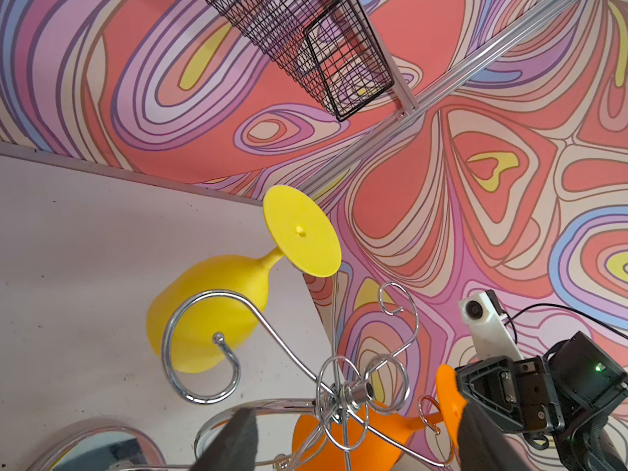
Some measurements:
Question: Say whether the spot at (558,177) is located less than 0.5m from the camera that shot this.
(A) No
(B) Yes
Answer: (A)

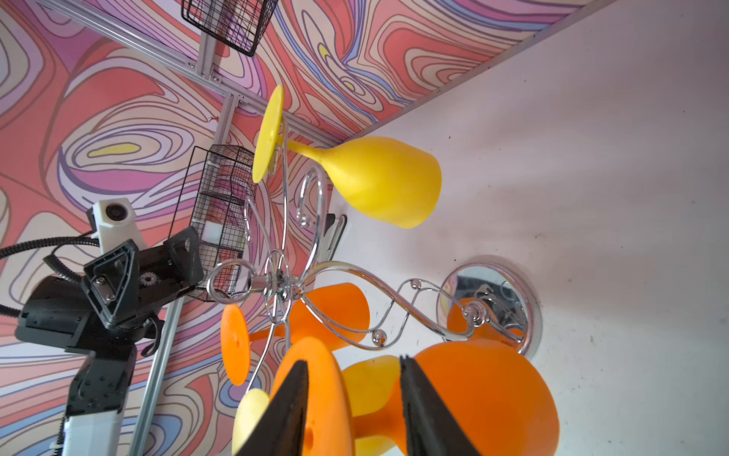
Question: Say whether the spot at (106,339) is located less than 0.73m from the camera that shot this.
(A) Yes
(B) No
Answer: (A)

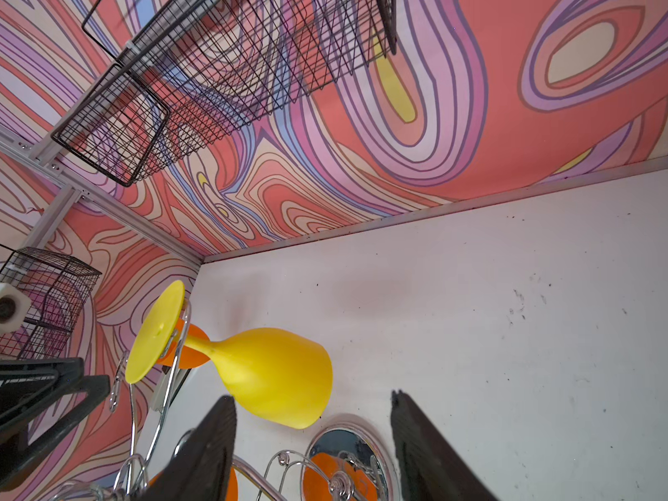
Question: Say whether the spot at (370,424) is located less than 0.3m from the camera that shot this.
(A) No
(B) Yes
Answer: (A)

